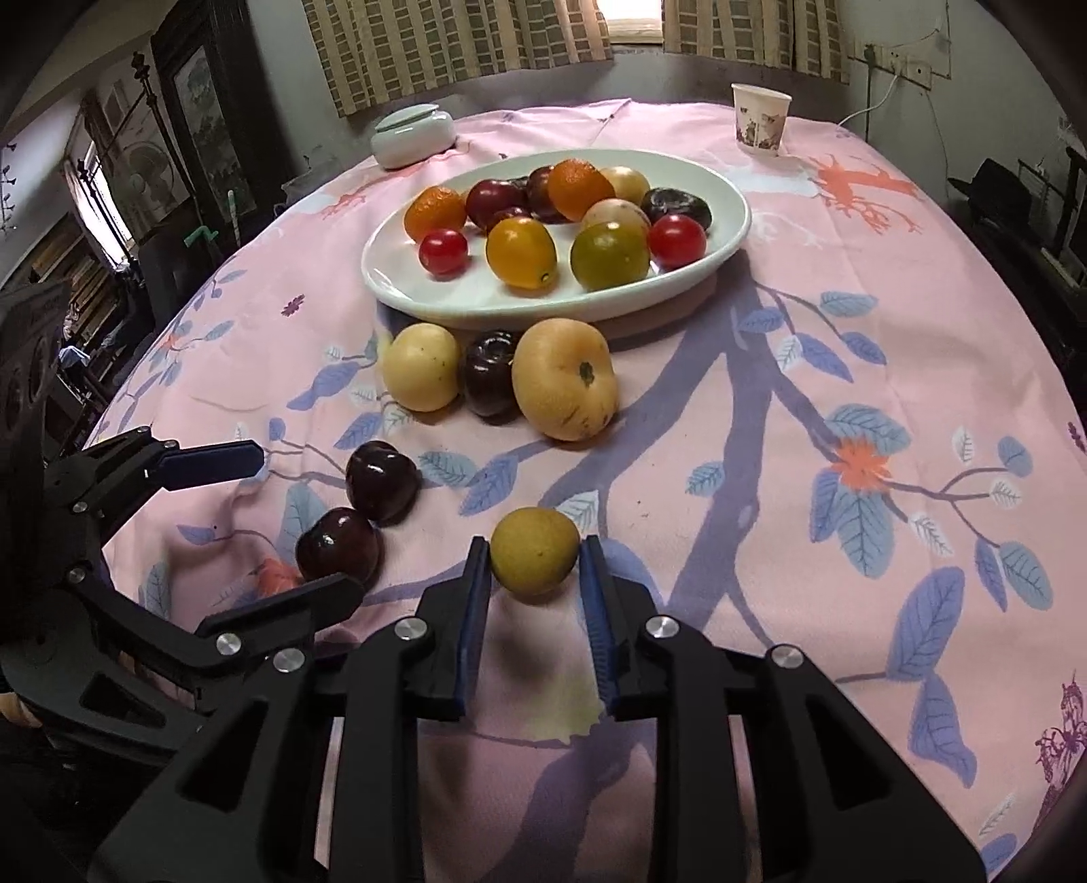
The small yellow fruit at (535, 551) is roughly 2.5 cm across.
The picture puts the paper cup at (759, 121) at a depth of 31.1 cm.
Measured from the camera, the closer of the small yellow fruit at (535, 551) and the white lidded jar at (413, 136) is the small yellow fruit.
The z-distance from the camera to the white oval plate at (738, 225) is 19.4 cm.
